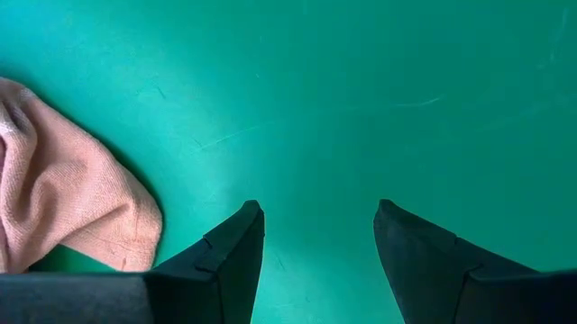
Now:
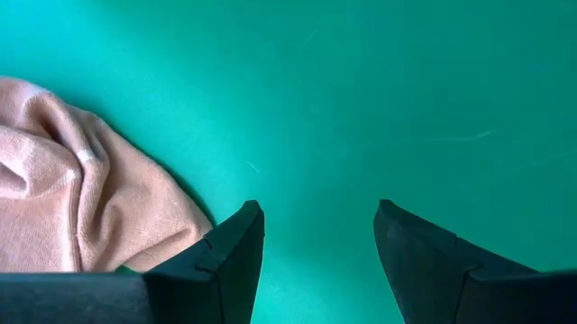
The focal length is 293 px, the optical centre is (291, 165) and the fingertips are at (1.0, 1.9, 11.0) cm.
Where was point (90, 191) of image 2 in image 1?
[13, 166]
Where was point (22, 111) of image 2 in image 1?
out of view
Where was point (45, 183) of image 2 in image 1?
out of view
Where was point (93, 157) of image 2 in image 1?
[14, 129]
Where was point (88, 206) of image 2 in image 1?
[12, 183]
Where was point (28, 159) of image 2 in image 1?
out of view
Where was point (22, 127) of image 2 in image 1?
out of view
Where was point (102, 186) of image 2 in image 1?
[28, 162]
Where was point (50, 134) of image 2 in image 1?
out of view
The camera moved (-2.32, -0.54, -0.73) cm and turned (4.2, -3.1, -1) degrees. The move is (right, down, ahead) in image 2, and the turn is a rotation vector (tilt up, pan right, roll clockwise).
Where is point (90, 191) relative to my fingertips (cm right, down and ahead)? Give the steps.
Match in image 1: (13, 166)
Lens distortion: small
Corrected for the turn = (13, 166) rotated by (-4.2, 3.1, 1) degrees = (41, 182)
Parallax in x = 41 − 90 = -49 px
Pixels from centre = 41 − 291 = -250 px
Depth = (focal length × move right − pixels from centre × move ahead) / parallax = (293 × (-2.32) − (-250) × (-0.73)) / (-49) = (-679.76 − 182.5) / (-49) = -862.26 / (-49) = 17.6 cm
Right of the camera = (x − centre x) × depth / focal length = (90 − 291) × 17.6 / 293 = -12.1 cm
Down from the camera = (y − centre y) × depth / focal length = (191 − 165) × 17.6 / 293 = 1.6 cm
From the fingertips = (right, down, depth) − fingertips = (-12.1, 1.6, 17.6) − (1.0, 1.9, 11.0) = (-13.1, -0.3, 6.6) cm
If I closed now, would that point be between the fingertips? no
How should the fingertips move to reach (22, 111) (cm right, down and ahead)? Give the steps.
Match in image 1: out of view, so can't triangulate
Depth by eye ≈ 18.0 cm
Right of the camera ≈ -16.8 cm
Down from the camera ≈ -3.4 cm
From the fingertips = (right, down, depth) − fingertips = (-16.8, -3.4, 18.0) − (1.0, 1.9, 11.0) = (-17.8, -5.3, 7.0) cm
If I closed now, would that point be between the fingertips? no
